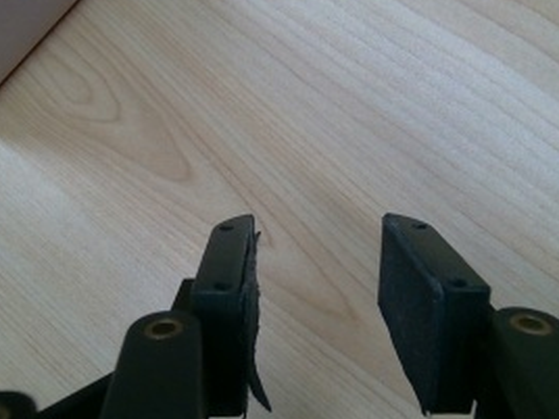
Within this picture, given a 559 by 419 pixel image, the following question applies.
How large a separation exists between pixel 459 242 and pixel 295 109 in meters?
0.075

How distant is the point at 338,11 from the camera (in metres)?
0.168

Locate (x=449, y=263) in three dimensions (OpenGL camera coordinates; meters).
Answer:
(0.030, -0.010, -0.080)

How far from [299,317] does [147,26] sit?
4.85 inches

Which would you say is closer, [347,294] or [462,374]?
[462,374]

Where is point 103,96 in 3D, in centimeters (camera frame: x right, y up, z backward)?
(-6.7, 4.3, -17.3)

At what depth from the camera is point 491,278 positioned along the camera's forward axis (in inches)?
6.16

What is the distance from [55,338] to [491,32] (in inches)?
7.67

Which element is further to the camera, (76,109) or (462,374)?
(76,109)

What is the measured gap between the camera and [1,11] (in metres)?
0.148

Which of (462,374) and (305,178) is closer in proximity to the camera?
(462,374)

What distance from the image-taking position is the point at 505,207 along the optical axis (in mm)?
158

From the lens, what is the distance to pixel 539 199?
6.18 inches

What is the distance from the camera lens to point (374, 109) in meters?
0.164

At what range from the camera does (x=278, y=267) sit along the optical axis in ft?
0.534

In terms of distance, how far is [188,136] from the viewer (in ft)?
0.554

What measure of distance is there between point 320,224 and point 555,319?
9.7 centimetres

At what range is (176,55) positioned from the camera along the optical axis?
17.1 centimetres

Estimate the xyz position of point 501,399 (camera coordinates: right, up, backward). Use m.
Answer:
(0.033, -0.028, -0.066)

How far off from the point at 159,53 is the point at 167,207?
59 millimetres

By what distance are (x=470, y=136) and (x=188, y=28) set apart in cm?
11.1
